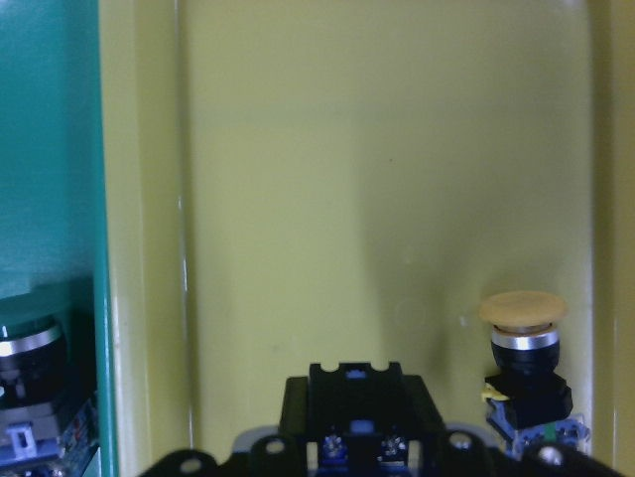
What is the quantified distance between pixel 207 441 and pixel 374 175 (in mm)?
151

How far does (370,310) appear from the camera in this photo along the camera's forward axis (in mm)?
223

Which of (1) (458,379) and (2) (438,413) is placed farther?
(1) (458,379)

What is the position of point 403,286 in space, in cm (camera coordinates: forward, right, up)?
(22.4, 3.9, -2.5)

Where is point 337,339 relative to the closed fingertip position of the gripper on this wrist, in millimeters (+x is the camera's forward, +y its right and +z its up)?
(63, -4, 10)

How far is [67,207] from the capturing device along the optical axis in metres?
0.210

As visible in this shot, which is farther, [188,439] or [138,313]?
[188,439]

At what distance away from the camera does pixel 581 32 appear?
8.89 inches

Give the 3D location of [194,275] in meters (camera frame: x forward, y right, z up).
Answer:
(0.215, -0.060, -0.019)

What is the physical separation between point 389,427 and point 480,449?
2.5cm

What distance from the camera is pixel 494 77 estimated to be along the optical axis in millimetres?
223

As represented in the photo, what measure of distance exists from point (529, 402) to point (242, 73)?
0.645 ft

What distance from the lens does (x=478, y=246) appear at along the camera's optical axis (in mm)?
226

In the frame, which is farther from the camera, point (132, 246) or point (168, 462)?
point (132, 246)

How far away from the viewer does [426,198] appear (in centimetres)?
22.3

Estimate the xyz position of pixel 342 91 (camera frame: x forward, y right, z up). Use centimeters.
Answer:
(21.8, 0.9, 6.8)

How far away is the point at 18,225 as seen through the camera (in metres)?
0.209

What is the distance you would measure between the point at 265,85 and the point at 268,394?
14.6 cm

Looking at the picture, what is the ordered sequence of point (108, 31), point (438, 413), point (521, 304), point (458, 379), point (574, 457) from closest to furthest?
point (574, 457)
point (438, 413)
point (108, 31)
point (521, 304)
point (458, 379)

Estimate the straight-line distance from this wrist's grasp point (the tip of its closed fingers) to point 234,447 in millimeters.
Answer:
66

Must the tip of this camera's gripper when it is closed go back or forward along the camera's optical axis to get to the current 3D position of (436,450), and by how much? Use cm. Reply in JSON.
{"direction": "back", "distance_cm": 4.7}

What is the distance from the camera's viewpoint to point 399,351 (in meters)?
0.226

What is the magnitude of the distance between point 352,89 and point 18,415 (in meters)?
0.196

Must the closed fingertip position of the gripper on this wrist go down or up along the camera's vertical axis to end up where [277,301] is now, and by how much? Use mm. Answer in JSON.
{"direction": "up", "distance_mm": 28}

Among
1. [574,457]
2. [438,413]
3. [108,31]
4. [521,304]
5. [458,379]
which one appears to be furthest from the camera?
[458,379]

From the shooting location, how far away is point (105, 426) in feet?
0.627

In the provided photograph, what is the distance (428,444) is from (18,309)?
16.5cm
